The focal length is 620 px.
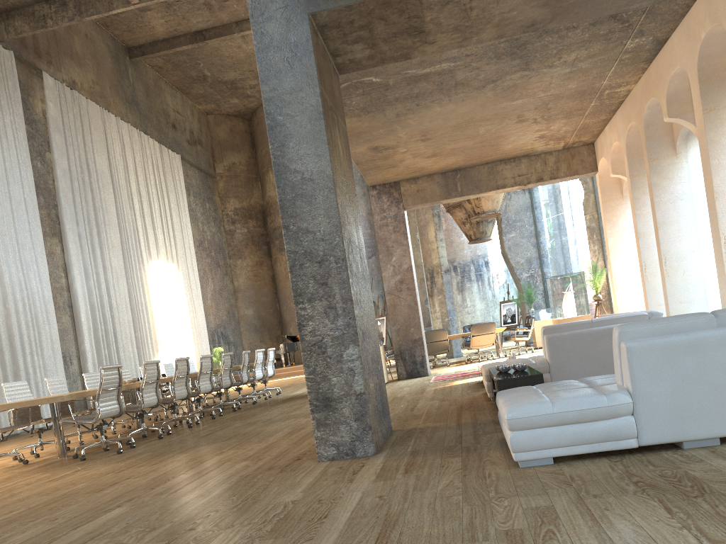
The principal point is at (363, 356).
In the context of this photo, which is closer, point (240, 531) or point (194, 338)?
point (240, 531)

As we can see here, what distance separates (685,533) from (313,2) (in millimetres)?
4230

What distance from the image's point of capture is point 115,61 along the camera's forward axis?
19.5 meters

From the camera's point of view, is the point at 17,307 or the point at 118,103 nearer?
the point at 17,307

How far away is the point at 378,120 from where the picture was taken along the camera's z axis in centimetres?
861

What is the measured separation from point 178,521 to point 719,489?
8.85 ft

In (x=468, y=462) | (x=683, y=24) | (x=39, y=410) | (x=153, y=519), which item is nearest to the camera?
(x=153, y=519)

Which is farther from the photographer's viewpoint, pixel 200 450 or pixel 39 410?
pixel 39 410

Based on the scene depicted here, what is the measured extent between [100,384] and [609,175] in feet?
31.2

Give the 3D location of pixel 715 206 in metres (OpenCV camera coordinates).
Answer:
(3.84, -1.64, 6.80)

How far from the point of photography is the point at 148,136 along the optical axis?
2052cm

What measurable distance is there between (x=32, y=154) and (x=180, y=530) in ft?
47.9

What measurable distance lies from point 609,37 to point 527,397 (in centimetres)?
547

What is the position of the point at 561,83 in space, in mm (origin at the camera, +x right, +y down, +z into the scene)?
(2649, -3630, 8300)

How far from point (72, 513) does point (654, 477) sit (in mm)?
3563

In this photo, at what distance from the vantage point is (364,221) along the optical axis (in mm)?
26678

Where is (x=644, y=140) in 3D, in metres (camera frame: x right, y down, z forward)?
(3.95, -3.03, 8.74)

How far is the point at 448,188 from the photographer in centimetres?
1197

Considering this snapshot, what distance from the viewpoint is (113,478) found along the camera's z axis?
538 centimetres

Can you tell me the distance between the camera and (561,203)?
1105 inches

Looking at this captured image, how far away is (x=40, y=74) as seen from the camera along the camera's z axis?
15.6 metres

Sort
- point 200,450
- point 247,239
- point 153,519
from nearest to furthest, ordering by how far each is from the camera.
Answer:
1. point 153,519
2. point 200,450
3. point 247,239

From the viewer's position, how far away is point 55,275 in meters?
15.0
